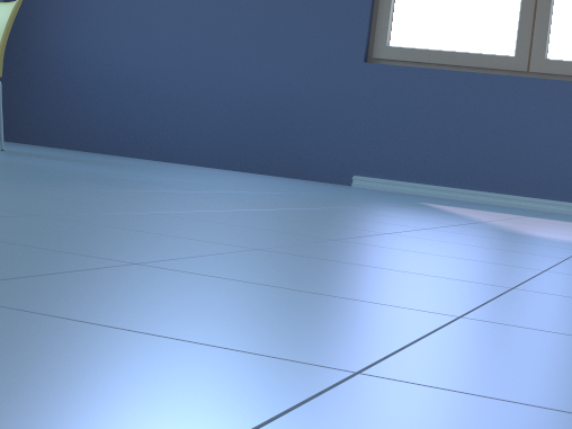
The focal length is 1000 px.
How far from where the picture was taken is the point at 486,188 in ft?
17.7

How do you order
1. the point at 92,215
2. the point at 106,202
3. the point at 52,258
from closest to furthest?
the point at 52,258 < the point at 92,215 < the point at 106,202

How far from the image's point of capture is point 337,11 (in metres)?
5.71

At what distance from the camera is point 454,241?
85.4 inches

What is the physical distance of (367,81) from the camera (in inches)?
222

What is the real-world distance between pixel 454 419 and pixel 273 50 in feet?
17.6

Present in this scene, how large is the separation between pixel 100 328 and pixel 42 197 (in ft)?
4.38

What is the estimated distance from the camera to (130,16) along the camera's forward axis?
6217 mm

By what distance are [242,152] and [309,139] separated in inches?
16.7

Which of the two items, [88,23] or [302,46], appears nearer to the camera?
[302,46]

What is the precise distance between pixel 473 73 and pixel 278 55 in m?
1.17

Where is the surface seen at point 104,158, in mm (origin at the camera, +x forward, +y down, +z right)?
(5445, -305, -968)

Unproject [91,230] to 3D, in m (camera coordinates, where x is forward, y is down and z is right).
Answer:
(1.52, 0.02, -0.29)

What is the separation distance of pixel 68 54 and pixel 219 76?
3.47ft

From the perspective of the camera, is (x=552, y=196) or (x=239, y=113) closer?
(x=552, y=196)

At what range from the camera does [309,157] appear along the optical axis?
5.79 metres

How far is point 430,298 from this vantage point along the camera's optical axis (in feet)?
3.83

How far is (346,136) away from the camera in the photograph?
18.7ft

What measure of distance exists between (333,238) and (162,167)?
10.7 feet

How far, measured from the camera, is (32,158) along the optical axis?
420 centimetres

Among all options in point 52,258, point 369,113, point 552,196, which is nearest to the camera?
point 52,258

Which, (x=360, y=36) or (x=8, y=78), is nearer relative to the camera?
(x=360, y=36)

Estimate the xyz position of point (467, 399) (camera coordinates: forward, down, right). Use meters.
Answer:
(0.67, 0.12, 0.12)
